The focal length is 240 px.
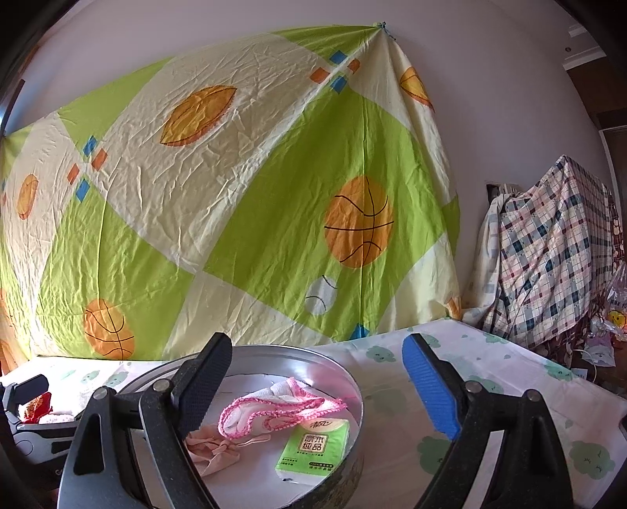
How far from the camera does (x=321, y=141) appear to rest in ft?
1.295

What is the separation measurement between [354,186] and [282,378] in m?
0.337

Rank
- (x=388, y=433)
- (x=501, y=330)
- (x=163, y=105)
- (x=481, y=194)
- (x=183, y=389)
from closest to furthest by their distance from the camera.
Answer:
(x=183, y=389), (x=388, y=433), (x=163, y=105), (x=501, y=330), (x=481, y=194)

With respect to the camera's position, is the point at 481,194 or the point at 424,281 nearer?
the point at 424,281

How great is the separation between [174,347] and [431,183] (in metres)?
0.596

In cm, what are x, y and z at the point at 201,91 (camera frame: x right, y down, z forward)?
(-22.0, -34.2, 32.6)

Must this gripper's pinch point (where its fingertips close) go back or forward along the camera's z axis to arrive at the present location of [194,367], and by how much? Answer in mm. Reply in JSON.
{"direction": "back", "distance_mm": 49}

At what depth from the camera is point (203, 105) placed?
1.090 feet

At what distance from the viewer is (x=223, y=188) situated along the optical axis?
36.4 cm

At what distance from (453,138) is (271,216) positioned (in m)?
0.470

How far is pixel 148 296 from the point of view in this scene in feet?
1.179

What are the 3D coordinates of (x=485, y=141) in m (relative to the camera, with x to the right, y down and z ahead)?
(0.469, -0.356, 0.474)

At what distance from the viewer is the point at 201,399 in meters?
0.076

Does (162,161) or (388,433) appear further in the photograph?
(162,161)

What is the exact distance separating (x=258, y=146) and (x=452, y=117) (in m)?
0.482

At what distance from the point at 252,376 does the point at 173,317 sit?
0.646 ft

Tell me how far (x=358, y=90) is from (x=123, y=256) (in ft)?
1.842

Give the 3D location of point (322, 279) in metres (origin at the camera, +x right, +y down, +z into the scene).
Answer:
(0.011, 0.018, 0.427)

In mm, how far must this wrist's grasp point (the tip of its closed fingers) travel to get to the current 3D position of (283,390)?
149

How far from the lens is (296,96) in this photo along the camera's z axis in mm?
366

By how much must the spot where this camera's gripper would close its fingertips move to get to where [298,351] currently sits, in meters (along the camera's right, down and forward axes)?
(-0.023, 0.065, 0.160)

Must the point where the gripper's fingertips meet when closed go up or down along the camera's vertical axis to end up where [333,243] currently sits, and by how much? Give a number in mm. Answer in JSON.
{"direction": "up", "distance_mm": 83}

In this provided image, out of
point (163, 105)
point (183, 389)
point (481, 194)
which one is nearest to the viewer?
point (183, 389)

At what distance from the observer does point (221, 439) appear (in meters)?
0.174

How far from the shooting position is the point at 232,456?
0.534ft

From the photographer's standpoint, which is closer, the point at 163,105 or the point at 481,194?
the point at 163,105

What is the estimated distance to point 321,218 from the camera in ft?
1.373
